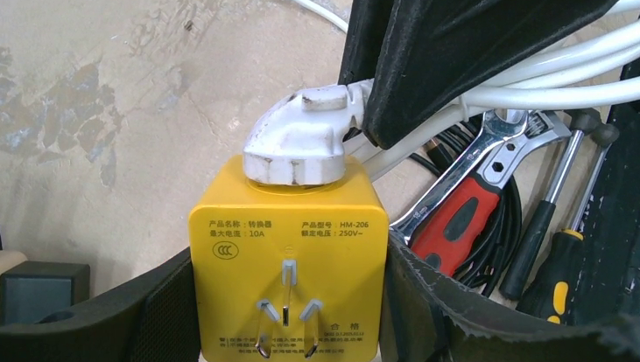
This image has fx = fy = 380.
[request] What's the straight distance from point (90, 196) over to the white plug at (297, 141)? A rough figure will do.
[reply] 0.27 m
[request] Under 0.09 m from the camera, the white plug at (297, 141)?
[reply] No
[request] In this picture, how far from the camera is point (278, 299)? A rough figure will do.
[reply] 0.12 m
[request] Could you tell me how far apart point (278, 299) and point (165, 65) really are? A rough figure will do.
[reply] 0.29 m
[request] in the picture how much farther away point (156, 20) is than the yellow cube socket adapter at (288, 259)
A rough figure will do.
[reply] 0.23 m
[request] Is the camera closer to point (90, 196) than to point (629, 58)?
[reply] No
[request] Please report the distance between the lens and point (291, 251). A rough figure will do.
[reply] 0.11 m
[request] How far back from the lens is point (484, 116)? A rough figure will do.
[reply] 0.30 m
